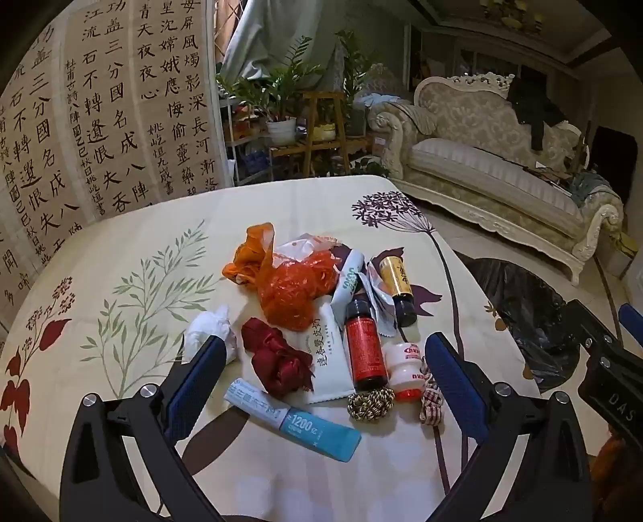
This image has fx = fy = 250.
Input: Farther one, the spot at pixel (x=123, y=368) or the spot at pixel (x=410, y=125)? Reply in plain English.
Output: Looks like the spot at pixel (x=410, y=125).
Input: Estimate the camera's range to the spot at pixel (x=448, y=272). (Unit: inches) Reply in plain English.
Output: Somewhere near 9.7 in.
Input: Camera distance of the spot at pixel (x=273, y=132) (inches)? Reply in plain English.
Output: Around 41.9 in.
Input: Estimate the camera's range to the spot at pixel (x=345, y=152). (Unit: inches) Reply in plain English.
Output: Roughly 48.2 in.
Input: Give the depth of the spot at pixel (x=448, y=160) relative to the camera. (Unit: inches) Reply in plain English.
Output: Looks like 48.9 in.
Input: In this picture, how far from the camera is the spot at pixel (x=139, y=198) (inches)? Reply in plain English.
Output: It's about 28.2 in away.
Input: Determine the distance from the spot at pixel (x=123, y=368) to the spot at pixel (x=345, y=152). (Unit: inches) Reply in plain English.
Output: I'd say 52.1 in.
